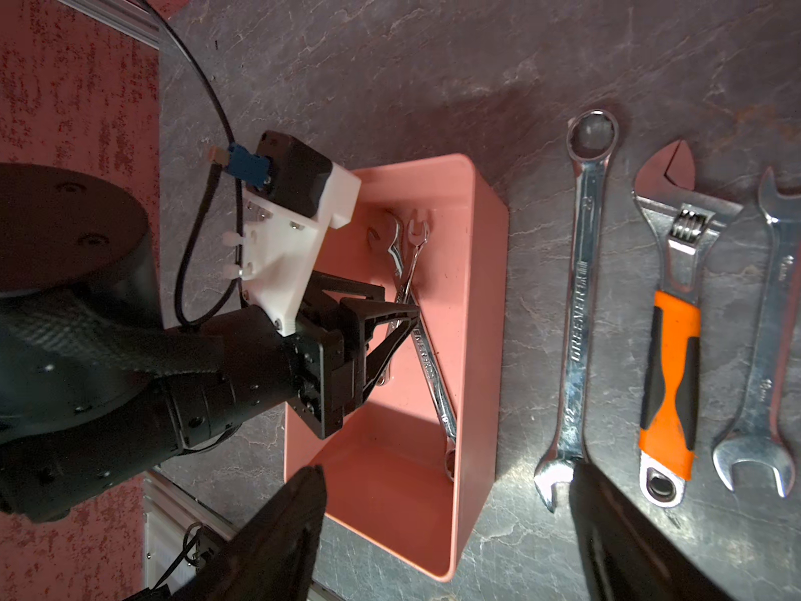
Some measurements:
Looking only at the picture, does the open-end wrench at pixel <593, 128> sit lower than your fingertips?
no
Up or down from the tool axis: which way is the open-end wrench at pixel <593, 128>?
up
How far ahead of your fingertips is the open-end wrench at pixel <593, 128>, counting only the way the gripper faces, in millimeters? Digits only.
194
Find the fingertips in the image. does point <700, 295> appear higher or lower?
higher
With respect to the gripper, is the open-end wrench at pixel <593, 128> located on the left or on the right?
right
